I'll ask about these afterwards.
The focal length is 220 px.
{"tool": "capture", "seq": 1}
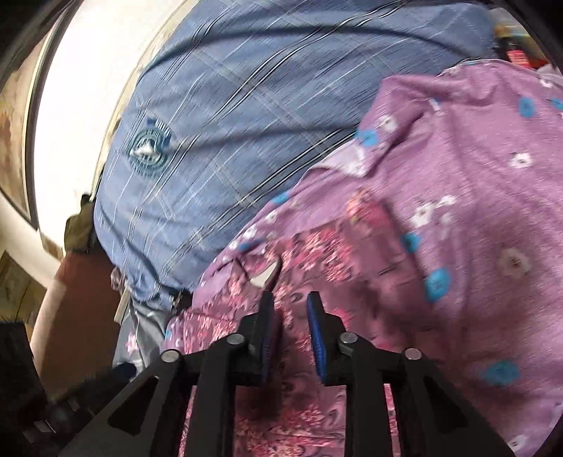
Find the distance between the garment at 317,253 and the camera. Roughly 22.5cm from the viewpoint.
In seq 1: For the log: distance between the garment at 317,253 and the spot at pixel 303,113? Approximately 19.3cm.
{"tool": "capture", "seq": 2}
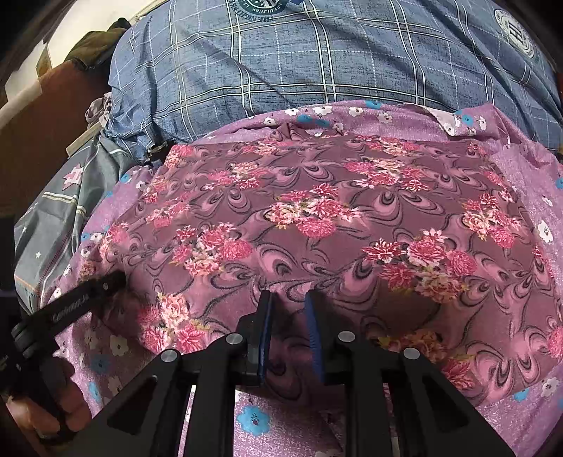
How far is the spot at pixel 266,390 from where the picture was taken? Close to 10.0cm.
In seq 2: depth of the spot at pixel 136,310 The depth is 14.6cm.
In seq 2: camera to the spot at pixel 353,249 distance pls 14.0cm.
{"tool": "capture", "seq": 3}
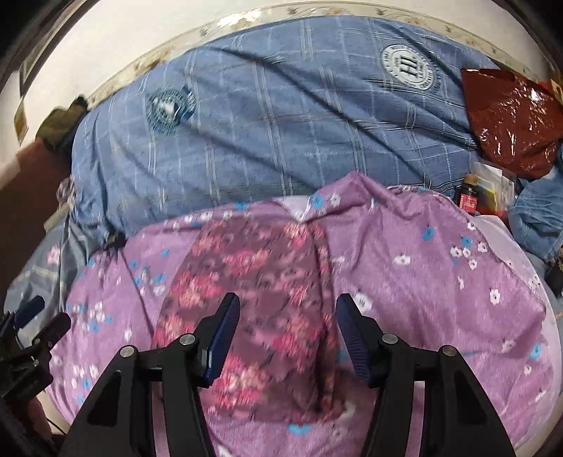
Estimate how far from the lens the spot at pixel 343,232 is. 33.4cm, roughly.
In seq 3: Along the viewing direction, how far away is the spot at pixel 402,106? The depth is 32.2cm.
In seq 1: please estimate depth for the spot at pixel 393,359 About 6.4cm from the camera.
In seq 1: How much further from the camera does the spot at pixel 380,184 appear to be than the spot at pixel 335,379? 13.2cm farther.
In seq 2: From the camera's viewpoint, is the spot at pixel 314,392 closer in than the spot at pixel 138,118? yes
